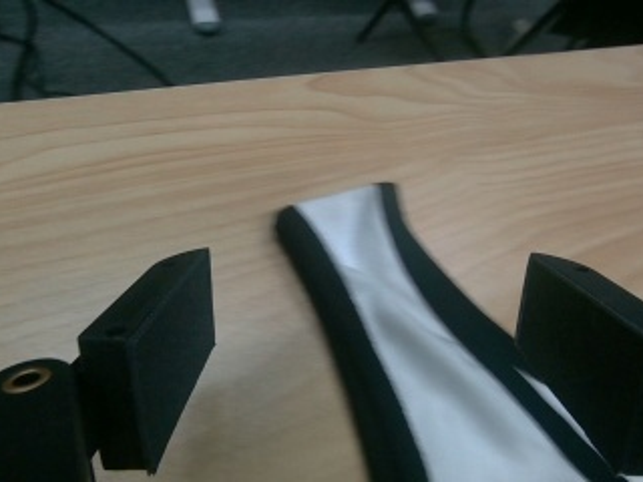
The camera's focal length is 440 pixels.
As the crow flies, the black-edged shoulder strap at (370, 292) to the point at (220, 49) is 1255 millimeters.
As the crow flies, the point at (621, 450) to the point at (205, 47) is 1352 millimeters.
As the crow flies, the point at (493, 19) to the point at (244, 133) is 1672 millimeters.
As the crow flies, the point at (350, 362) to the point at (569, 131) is 177 millimeters.
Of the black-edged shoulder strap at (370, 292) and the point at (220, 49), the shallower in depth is the black-edged shoulder strap at (370, 292).
